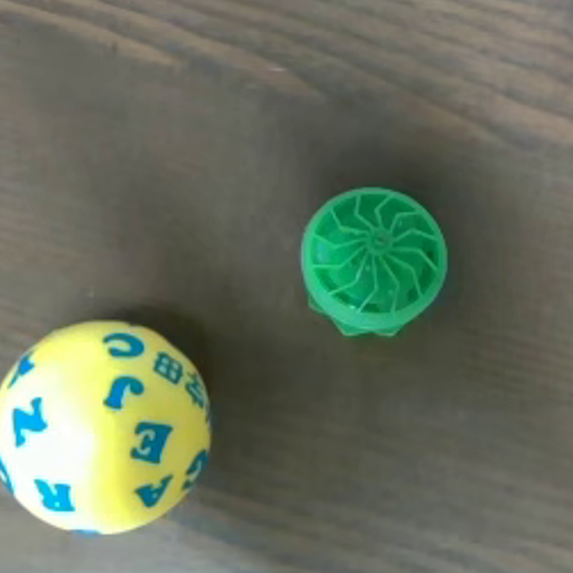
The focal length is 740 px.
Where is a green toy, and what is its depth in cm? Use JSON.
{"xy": [375, 259], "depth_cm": 25.7}
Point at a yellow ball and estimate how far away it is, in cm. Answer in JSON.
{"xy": [101, 405], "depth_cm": 20.4}
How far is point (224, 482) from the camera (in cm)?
26.5
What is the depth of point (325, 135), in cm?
29.7
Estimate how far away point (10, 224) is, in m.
0.279
